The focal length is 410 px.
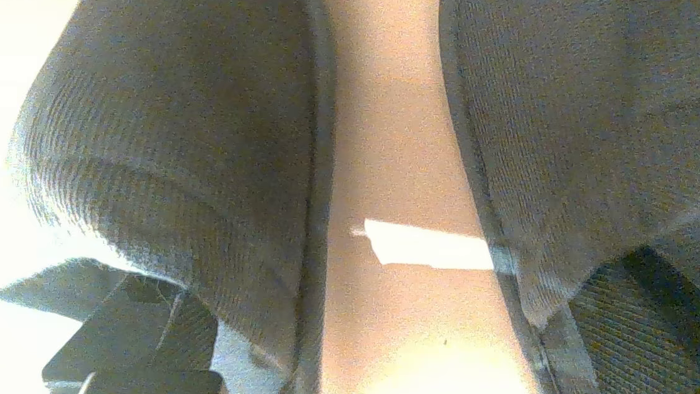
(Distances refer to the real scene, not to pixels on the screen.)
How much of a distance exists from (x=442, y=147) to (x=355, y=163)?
0.112ft

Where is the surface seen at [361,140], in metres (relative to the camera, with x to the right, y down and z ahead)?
(0.004, -0.022, 0.158)

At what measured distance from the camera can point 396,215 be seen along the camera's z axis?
0.503ft

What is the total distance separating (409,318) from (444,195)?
0.154 ft

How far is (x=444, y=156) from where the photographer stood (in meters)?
0.15

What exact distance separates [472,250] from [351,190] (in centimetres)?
5.0

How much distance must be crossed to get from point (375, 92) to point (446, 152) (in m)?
0.04

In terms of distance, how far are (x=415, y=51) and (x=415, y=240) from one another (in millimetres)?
72

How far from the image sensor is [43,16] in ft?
0.59

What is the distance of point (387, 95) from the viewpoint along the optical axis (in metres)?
0.16

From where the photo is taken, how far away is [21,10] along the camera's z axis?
7.21 inches

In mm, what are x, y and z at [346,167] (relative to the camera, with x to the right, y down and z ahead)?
(-1, -12, 159)

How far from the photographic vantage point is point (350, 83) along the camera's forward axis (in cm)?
16.0

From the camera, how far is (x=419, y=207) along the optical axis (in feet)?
0.50

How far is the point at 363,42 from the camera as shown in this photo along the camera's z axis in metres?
0.16

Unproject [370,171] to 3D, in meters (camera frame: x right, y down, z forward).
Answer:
(0.008, -0.010, 0.156)

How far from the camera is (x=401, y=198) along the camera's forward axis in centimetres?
15.3
